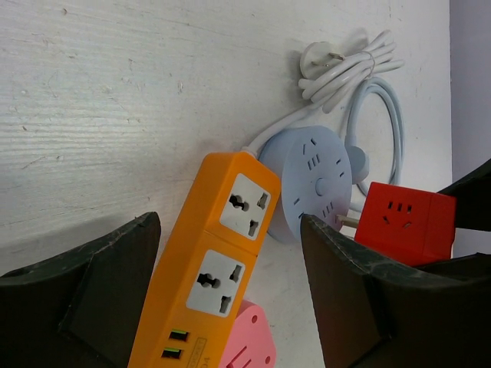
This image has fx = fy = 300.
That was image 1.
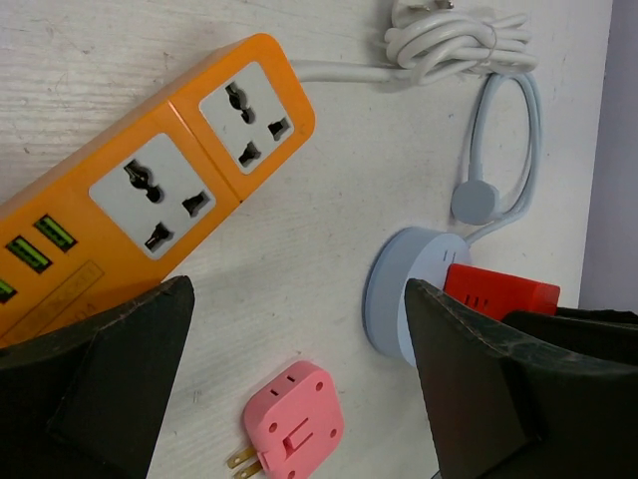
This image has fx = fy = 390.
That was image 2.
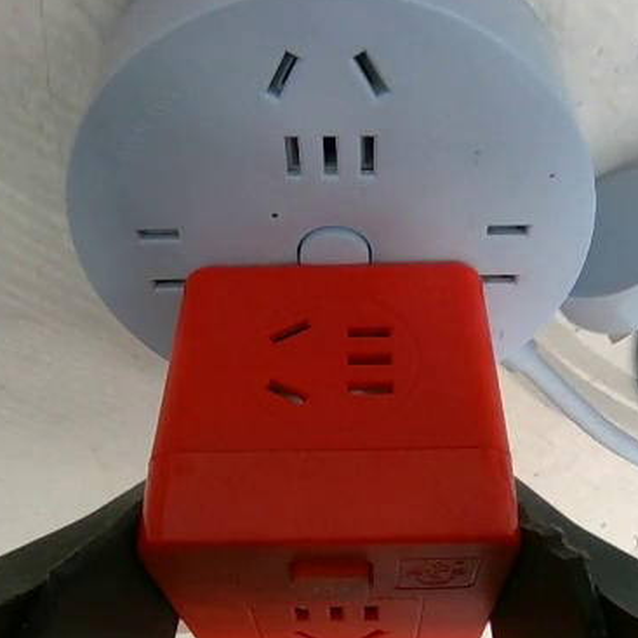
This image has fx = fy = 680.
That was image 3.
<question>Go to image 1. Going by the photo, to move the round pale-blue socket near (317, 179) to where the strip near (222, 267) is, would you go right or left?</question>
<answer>Left</answer>
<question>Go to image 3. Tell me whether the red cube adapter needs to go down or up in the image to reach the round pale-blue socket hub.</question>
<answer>Up</answer>
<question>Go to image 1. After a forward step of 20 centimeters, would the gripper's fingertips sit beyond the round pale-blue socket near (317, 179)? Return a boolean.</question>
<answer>True</answer>
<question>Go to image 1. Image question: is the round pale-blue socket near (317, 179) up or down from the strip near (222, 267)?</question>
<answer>Up</answer>
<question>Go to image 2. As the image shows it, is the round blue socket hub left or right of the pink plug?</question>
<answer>Right</answer>
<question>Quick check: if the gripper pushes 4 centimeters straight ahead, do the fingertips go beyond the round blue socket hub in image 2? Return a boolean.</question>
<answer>False</answer>
